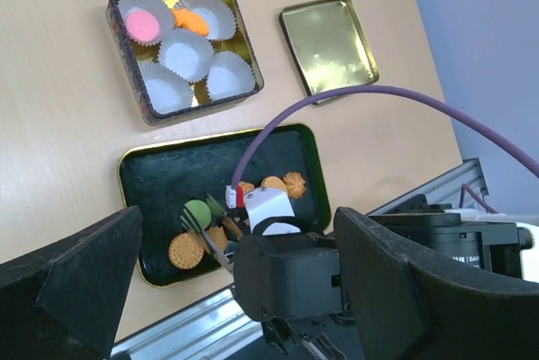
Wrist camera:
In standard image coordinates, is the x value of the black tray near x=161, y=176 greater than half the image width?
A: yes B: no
B
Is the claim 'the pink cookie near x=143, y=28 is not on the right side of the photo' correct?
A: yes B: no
A
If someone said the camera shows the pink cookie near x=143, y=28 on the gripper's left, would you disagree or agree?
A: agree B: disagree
A
